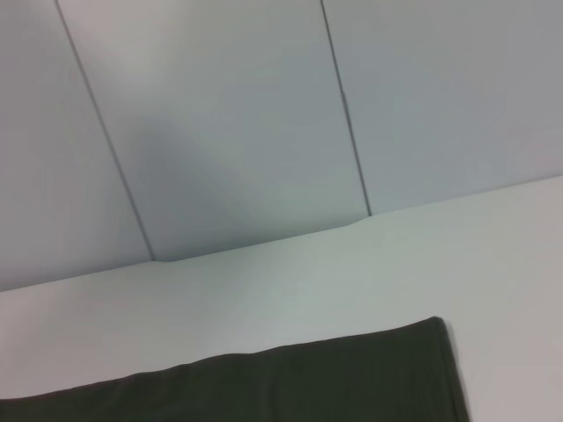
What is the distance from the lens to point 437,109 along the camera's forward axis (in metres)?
0.81

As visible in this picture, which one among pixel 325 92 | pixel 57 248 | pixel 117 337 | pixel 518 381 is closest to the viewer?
pixel 518 381

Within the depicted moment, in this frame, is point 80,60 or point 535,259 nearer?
point 535,259

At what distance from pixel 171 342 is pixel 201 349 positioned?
2.20 inches

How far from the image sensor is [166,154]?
35.27 inches

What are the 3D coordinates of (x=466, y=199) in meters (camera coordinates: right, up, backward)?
(0.280, 0.021, -0.834)

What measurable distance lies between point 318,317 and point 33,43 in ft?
2.11

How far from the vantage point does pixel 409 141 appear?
0.83 meters

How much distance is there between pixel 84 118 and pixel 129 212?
174mm

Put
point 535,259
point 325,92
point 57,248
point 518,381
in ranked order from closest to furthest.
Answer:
point 518,381 → point 535,259 → point 325,92 → point 57,248

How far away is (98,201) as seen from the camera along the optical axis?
0.94m

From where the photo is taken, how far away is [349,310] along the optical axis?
60.4 cm

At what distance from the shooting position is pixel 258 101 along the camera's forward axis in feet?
2.77

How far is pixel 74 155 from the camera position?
918 millimetres

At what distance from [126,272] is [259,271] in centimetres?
28.9

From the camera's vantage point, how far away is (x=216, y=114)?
86.2 cm

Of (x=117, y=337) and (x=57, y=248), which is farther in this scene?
(x=57, y=248)

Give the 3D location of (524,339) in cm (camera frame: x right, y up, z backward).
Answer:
(21.0, -11.2, -47.4)

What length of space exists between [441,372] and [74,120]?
717mm

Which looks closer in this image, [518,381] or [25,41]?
[518,381]

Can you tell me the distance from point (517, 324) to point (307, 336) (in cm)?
20.9

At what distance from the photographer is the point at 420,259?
2.229 feet

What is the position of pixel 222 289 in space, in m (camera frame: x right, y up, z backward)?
(-0.092, -0.111, -0.760)
